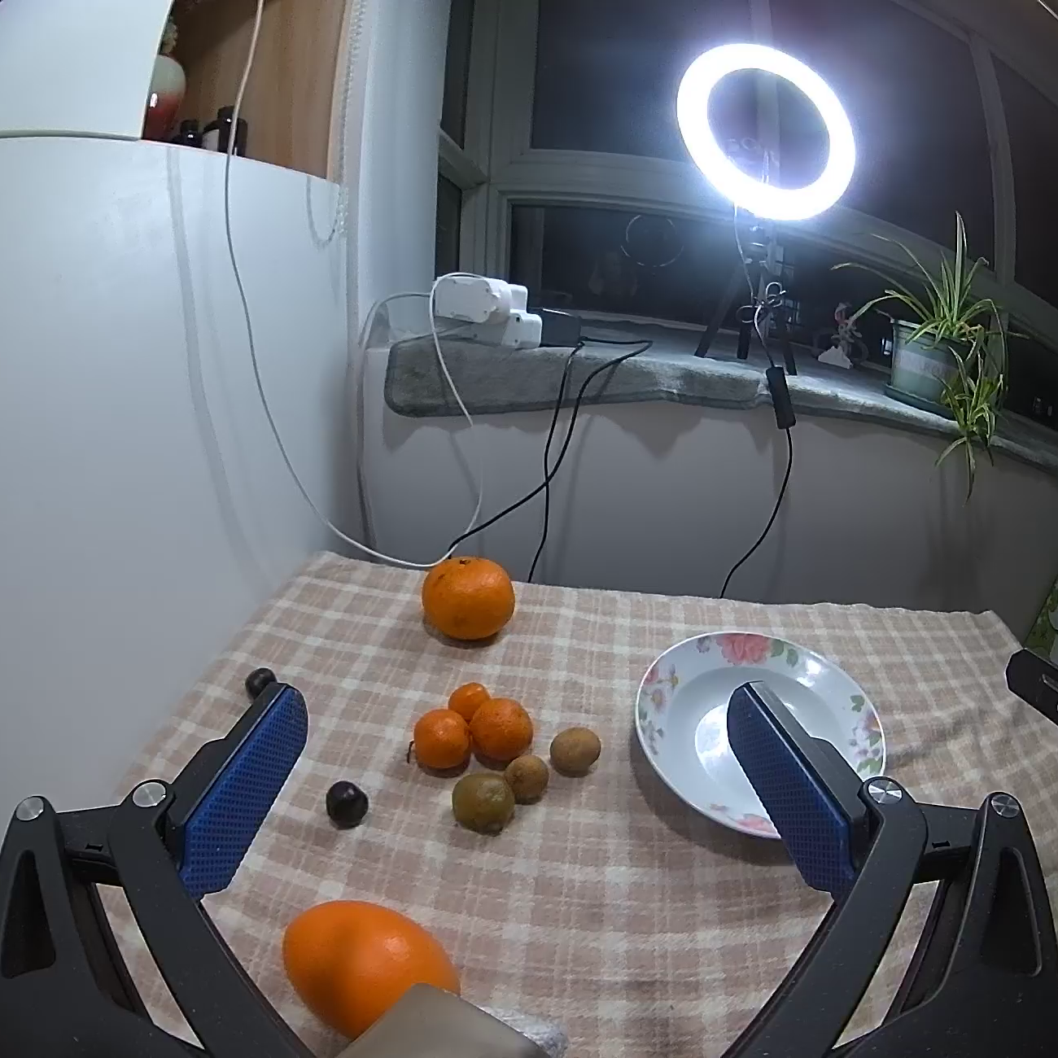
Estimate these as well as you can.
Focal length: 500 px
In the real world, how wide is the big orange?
The real-world width of the big orange is close to 7.3 centimeters.

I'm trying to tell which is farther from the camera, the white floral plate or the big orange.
Given the white floral plate and the big orange, the farther one from the lens is the big orange.

